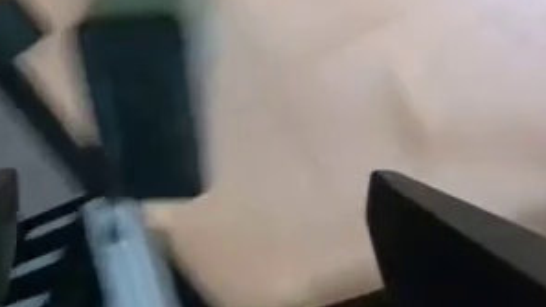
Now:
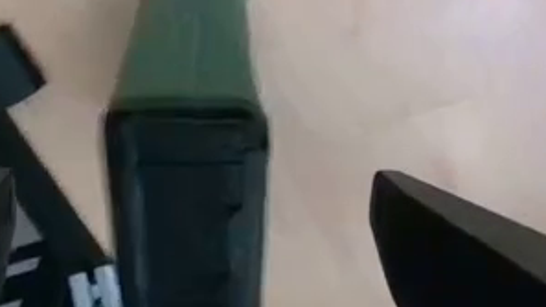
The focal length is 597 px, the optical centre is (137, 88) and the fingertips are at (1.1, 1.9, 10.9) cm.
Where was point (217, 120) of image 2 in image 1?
[158, 26]
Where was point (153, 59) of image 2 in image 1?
out of view
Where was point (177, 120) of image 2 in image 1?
[125, 26]
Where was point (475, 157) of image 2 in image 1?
[420, 73]
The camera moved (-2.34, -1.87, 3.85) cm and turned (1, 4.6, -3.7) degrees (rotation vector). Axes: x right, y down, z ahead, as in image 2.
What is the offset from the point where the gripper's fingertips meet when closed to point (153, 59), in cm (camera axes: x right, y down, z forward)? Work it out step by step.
Match in image 1: out of view, so can't triangulate
Estimated depth ≈ 12.6 cm
Right of the camera = (x - centre x) · depth / focal length = (153 - 137) · 12.6 / 597 = 0.3 cm
Down from the camera = (y - centre y) · depth / focal length = (59 - 88) · 12.6 / 597 = -0.6 cm
Offset = (right, down, depth) - fingertips = (0.3, -0.6, 12.6) - (1.1, 1.9, 10.9) = (-0.8, -2.5, 1.7) cm
Between the fingers? no
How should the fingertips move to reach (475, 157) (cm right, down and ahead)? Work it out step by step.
Match in image 1: (420, 73)
Lens distortion: small
Without the rotation = (420, 73) rotated by (-1, -4.6, 3.7) degrees = (363, 100)
Disparity in x = 363 - 475 = -112 px
Pixels from centre = 363 - 137 = 226 px
Depth = (focal length · move right - pixels from centre · move ahead) / disparity = (597 · (-2.34) - 226 · 3.85) / (-112) = (-1396.98 - 870.1) / (-112) = -2267.08 / (-112) = 20.2 cm
Right of the camera = (x - centre x) · depth / focal length = (475 - 137) · 20.2 / 597 = 11.4 cm
Down from the camera = (y - centre y) · depth / focal length = (157 - 88) · 20.2 / 597 = 2.3 cm
Offset = (right, down, depth) - fingertips = (11.4, 2.3, 20.2) - (1.1, 1.9, 10.9) = (10.3, 0.4, 9.3) cm
Between the fingers? no
